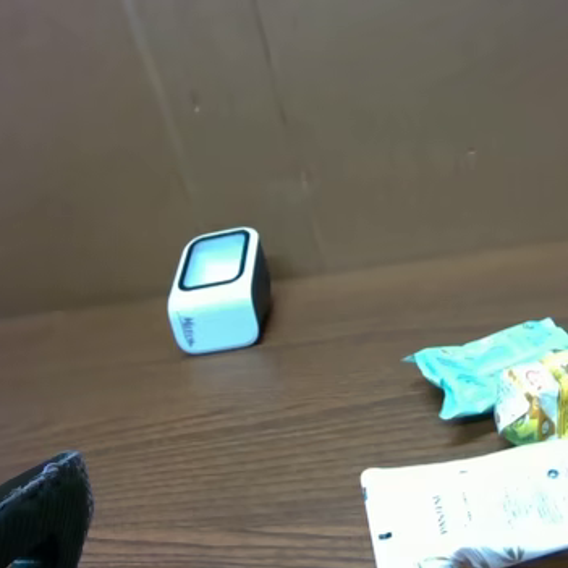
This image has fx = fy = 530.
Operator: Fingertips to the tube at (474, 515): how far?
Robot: 19.7 cm
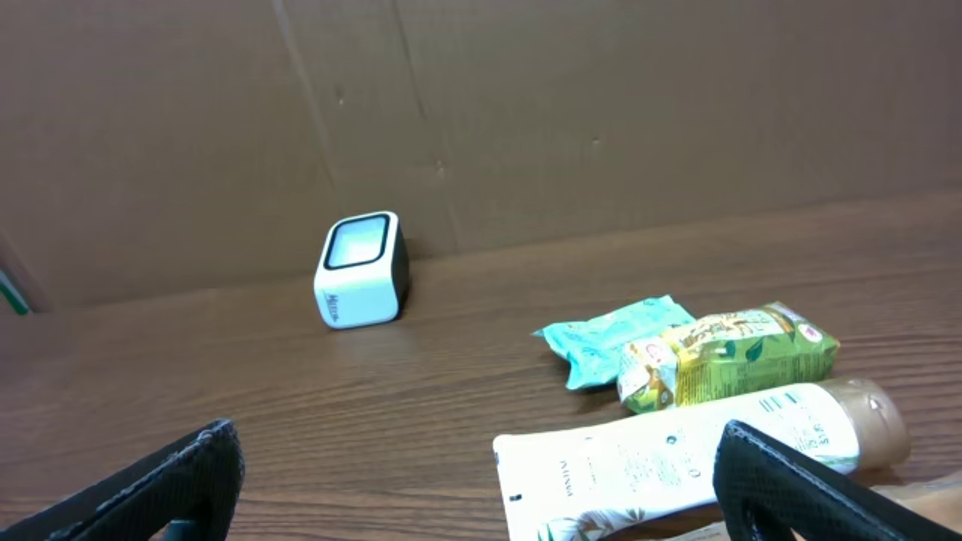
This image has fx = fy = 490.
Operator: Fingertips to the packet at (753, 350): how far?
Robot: 27.0 cm
